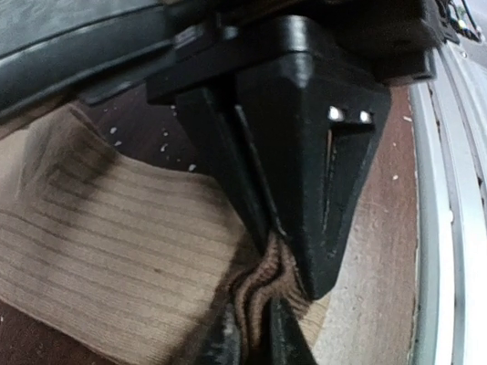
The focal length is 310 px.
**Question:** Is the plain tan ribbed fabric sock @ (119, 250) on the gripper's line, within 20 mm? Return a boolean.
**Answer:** False

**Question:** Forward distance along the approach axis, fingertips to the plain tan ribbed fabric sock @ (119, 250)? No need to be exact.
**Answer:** 18 mm.

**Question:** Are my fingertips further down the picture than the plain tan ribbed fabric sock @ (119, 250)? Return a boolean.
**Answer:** True.

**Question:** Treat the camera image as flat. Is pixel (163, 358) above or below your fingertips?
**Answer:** Below.

